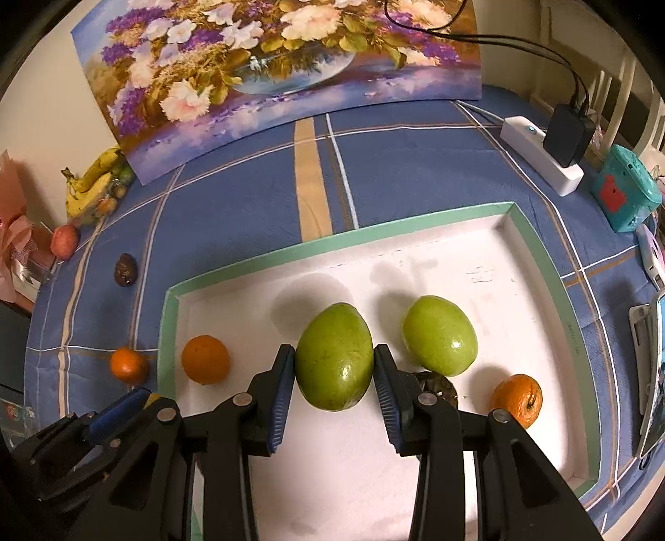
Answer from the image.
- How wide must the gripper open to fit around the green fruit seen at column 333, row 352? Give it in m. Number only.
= 0.033
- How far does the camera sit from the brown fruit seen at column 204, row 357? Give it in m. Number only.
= 0.146
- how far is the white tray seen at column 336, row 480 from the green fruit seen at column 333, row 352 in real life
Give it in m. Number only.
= 0.095
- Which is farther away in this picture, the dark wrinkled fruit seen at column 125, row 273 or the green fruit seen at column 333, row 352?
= dark wrinkled fruit
